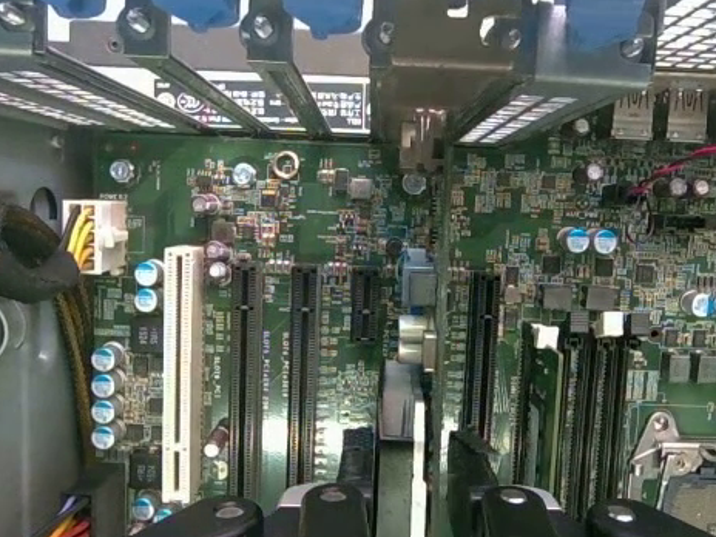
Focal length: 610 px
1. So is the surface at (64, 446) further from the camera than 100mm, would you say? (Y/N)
Y
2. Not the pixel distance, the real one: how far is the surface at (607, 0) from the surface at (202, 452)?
189mm
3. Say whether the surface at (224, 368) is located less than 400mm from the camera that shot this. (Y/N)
Y
